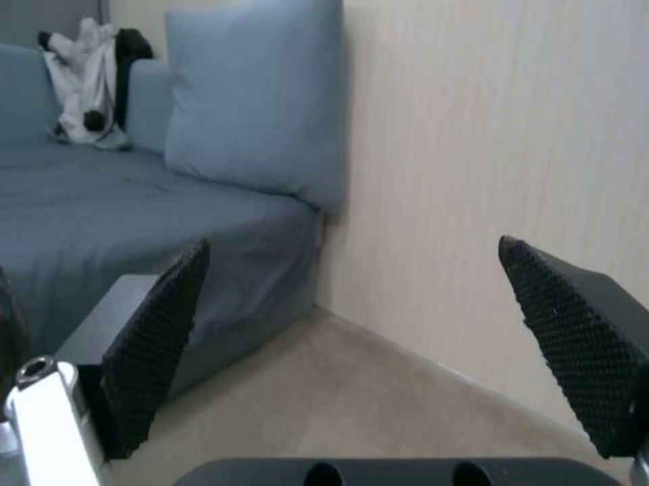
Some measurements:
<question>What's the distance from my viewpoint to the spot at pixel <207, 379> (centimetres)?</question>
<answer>The spot at pixel <207, 379> has a depth from the camera of 77.3 centimetres.</answer>
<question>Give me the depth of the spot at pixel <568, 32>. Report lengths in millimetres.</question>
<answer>The z-distance from the camera to the spot at pixel <568, 32> is 625 millimetres.</answer>
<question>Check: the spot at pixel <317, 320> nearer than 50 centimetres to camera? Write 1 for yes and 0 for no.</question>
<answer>0</answer>
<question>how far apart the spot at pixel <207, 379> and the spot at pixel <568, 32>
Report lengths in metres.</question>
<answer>The vector from the spot at pixel <207, 379> to the spot at pixel <568, 32> has a length of 0.926 metres.</answer>
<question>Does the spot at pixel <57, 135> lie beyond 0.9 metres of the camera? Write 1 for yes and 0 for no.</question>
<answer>1</answer>
